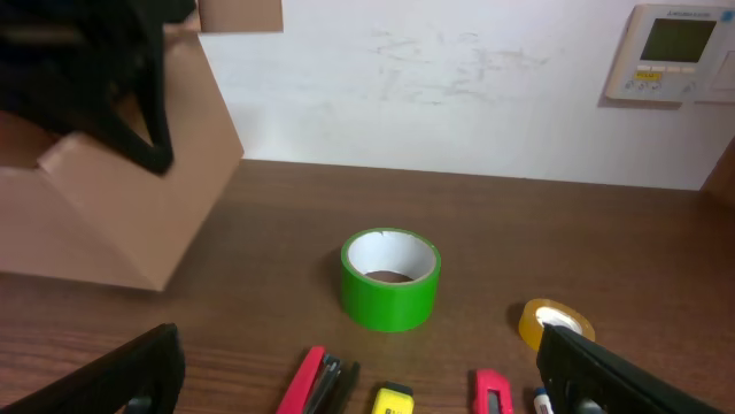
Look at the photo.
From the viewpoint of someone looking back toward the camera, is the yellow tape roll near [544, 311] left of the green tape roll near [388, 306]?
Yes
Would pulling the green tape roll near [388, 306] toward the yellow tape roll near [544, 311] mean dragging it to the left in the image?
No
